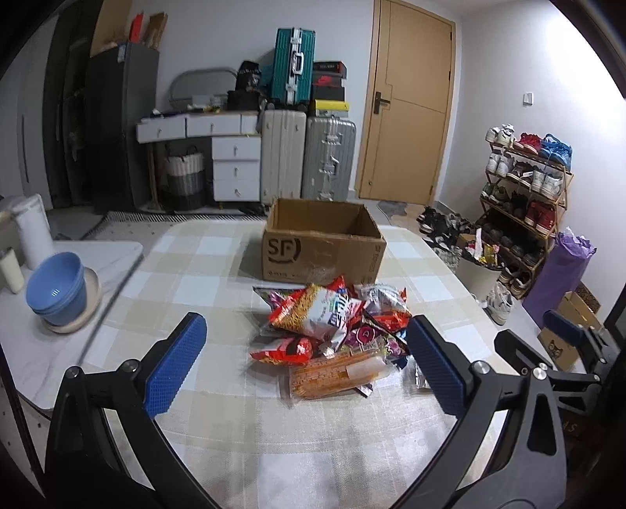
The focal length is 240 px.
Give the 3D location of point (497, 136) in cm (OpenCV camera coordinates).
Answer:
(176.6, -106.0, 154.7)

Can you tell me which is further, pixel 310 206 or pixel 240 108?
pixel 240 108

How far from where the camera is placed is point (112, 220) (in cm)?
180.5

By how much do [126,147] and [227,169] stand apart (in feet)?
3.21

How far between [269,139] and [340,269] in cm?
153.6

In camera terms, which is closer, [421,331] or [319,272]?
[421,331]

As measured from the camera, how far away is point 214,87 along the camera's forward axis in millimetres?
1768

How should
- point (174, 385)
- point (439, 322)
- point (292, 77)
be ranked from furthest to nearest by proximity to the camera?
point (292, 77), point (439, 322), point (174, 385)

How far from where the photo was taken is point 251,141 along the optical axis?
1.66 m

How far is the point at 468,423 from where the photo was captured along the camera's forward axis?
39 mm

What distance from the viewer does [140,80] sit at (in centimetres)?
126.8

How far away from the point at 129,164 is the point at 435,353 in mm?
2298

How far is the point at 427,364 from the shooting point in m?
0.08

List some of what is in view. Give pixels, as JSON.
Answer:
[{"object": "long orange clear-wrapped pack", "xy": [337, 372]}, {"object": "open brown cardboard box", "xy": [321, 247]}, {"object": "red-and-white noodle bag", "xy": [317, 309]}, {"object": "checked tablecloth", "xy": [219, 266]}]

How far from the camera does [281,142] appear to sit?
1.68 meters

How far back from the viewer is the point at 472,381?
0.06m

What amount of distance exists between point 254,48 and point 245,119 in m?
0.89

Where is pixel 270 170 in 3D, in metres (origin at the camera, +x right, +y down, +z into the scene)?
(-0.313, -0.607, 1.787)
